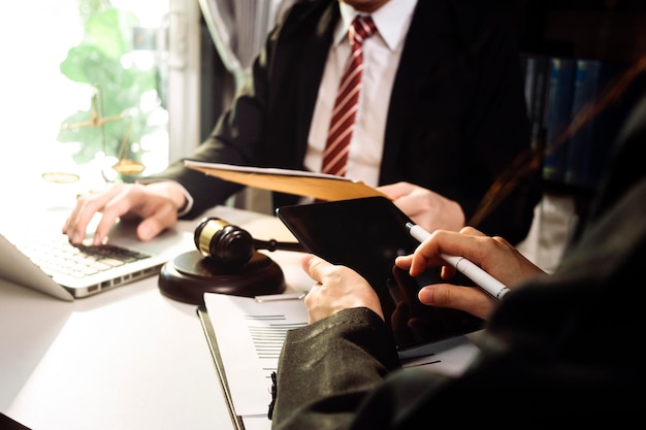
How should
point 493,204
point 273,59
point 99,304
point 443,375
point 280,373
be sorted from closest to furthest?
point 443,375 → point 280,373 → point 99,304 → point 493,204 → point 273,59

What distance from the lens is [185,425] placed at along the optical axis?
655 millimetres

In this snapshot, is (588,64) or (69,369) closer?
(69,369)

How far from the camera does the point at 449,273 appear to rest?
0.87 metres

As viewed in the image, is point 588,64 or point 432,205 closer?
point 432,205

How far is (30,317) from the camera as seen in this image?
34.9 inches

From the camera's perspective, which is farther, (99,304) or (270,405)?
(99,304)

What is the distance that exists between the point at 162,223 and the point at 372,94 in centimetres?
64

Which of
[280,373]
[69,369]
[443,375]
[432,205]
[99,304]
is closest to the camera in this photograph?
[443,375]

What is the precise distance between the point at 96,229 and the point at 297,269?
1.14ft

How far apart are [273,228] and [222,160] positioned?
0.35 meters

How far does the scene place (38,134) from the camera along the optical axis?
2152 millimetres

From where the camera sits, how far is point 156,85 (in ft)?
8.21

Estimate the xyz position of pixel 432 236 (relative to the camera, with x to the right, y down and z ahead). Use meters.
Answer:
(0.13, 0.03, 0.79)

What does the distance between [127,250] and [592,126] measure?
149 cm

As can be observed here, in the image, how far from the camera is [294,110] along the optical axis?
1729 mm

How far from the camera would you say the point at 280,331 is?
84cm

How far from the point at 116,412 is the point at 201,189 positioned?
2.54 feet

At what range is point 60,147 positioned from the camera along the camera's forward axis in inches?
85.0

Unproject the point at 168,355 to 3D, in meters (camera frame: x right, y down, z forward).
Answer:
(-0.18, 0.17, 0.80)

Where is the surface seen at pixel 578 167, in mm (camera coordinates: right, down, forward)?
(800, -149, 2088)

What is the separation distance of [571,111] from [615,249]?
187cm

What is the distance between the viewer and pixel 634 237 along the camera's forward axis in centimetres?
30
